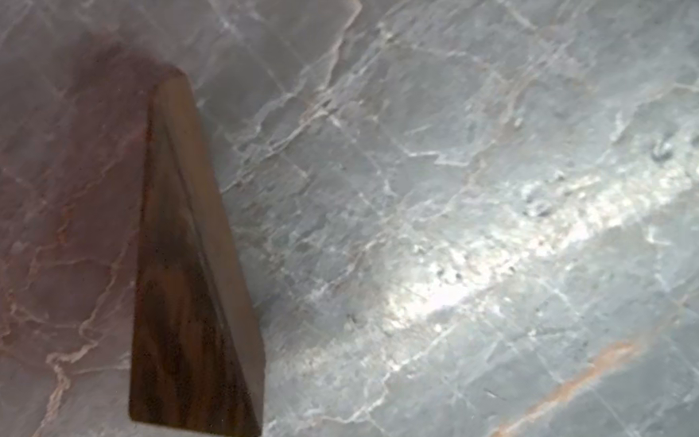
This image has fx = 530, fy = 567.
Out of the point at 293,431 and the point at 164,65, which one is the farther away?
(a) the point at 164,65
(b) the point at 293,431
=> (b) the point at 293,431
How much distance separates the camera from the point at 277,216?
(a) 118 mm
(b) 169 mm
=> (a) 118 mm
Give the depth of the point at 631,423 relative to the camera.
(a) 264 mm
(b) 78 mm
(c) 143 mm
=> (c) 143 mm
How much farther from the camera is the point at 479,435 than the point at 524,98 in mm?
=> 23 mm
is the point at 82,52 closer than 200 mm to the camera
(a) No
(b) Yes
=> (b) Yes
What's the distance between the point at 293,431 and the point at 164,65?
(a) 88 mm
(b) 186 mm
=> (a) 88 mm
